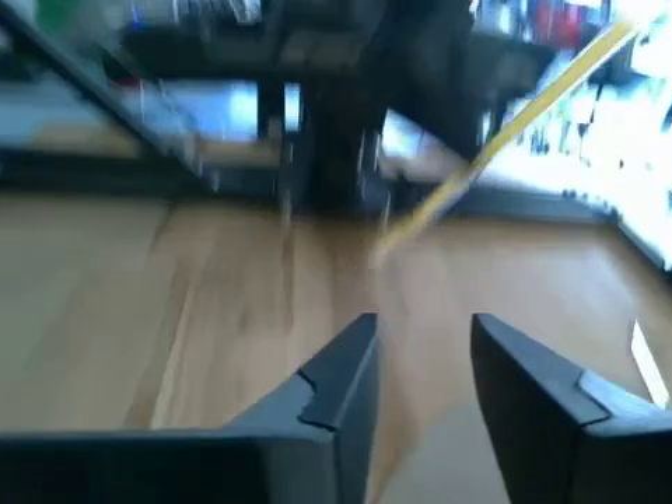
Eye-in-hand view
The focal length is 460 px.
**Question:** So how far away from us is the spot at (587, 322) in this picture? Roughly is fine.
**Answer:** 16 inches

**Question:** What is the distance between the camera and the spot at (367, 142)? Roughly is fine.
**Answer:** 19 inches

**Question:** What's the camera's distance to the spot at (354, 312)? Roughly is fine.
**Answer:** 15 inches

